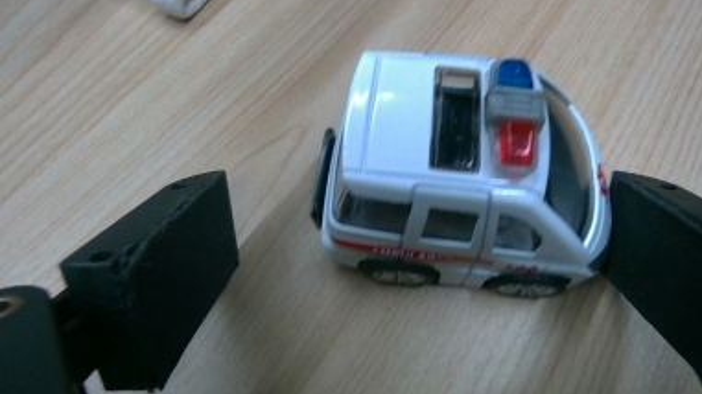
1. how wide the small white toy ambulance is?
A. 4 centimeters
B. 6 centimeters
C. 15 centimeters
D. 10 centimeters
B
